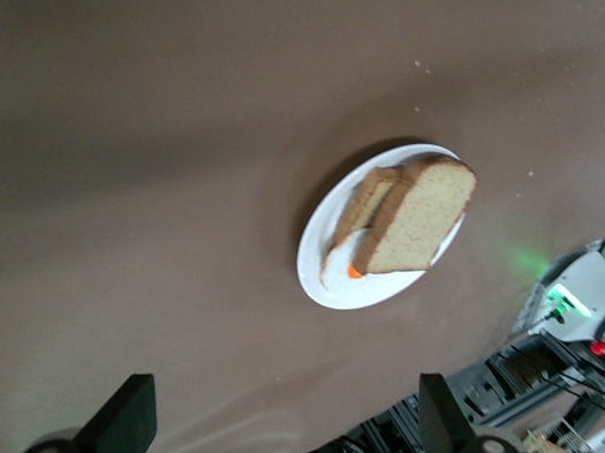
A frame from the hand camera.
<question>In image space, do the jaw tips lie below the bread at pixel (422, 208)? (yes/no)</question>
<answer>yes</answer>
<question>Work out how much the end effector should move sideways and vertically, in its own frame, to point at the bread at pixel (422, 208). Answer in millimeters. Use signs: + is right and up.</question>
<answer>114, 43</answer>
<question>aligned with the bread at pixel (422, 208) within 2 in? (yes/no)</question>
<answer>no</answer>
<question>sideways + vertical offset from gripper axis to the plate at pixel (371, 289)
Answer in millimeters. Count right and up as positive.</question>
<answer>75, -61</answer>
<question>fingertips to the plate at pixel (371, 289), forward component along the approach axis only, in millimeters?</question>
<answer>365</answer>
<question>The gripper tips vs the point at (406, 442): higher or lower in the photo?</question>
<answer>higher</answer>
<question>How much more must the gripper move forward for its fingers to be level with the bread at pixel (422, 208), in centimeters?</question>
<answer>28.3</answer>
